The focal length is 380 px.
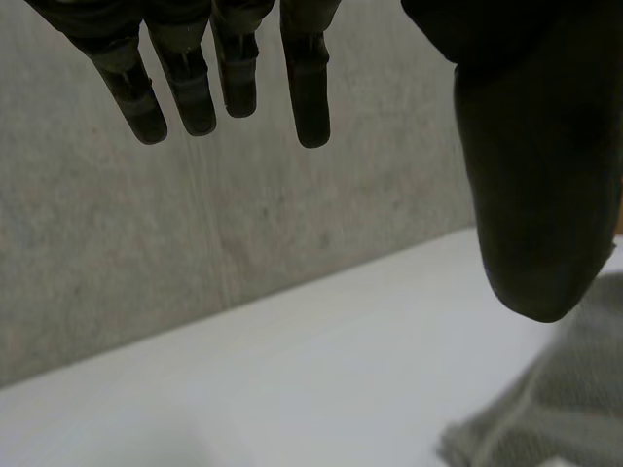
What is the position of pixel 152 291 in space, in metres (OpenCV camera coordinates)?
(-0.246, 0.084, 0.586)

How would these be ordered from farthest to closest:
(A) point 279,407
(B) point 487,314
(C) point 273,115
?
(C) point 273,115
(B) point 487,314
(A) point 279,407

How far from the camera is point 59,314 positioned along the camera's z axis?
0.524 metres

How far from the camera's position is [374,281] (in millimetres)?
686

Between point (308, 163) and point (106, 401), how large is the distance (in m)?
0.485

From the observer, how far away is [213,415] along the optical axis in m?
0.381

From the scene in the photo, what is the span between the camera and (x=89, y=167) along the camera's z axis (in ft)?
1.737

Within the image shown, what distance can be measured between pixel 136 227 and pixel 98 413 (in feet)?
0.857

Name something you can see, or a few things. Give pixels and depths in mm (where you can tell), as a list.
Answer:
- towel (555, 410)
- grey wall (196, 244): 616 mm

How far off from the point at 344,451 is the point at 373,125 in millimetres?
633

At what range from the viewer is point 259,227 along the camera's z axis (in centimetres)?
67.2

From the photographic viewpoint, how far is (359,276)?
2.375 ft

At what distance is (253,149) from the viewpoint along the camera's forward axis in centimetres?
65.5

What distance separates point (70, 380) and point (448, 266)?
60.9 cm

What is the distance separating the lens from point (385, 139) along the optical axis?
31.81 inches

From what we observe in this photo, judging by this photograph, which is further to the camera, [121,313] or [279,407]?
[121,313]

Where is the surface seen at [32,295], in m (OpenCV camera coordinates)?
(-0.374, 0.078, 0.506)

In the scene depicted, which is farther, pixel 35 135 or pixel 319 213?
pixel 319 213
